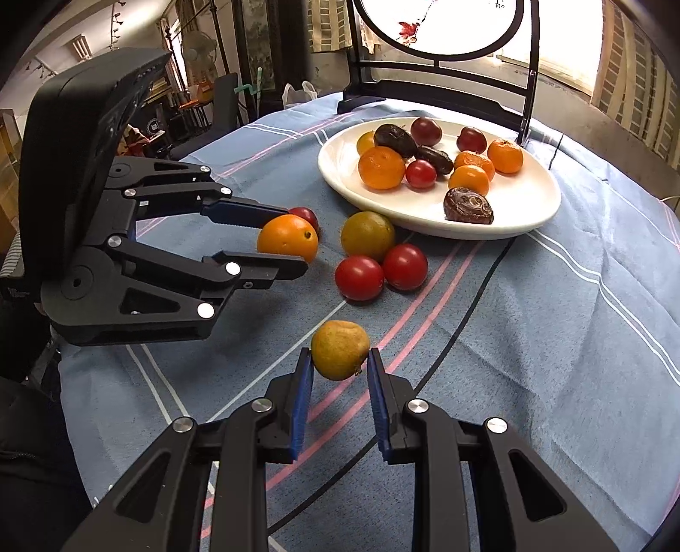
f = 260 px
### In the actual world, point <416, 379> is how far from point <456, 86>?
about 123.3 cm

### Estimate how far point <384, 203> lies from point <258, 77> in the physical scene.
about 175.4 cm

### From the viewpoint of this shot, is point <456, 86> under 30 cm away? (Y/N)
N

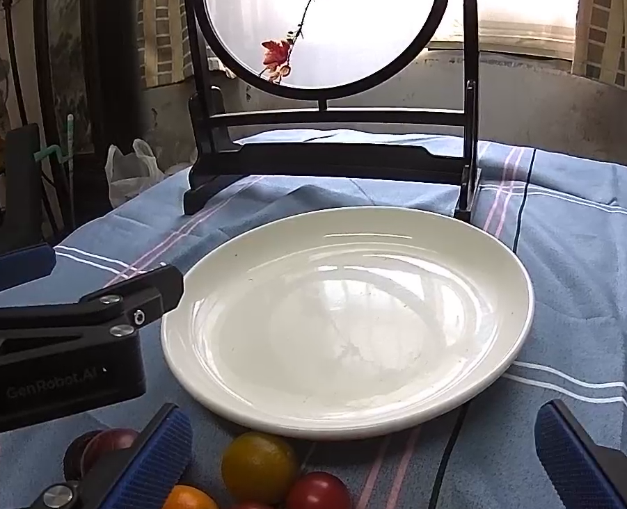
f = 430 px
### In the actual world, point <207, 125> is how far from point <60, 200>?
about 158.0 cm

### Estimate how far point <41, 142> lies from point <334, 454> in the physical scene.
about 212.2 cm

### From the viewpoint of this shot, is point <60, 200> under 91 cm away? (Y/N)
N

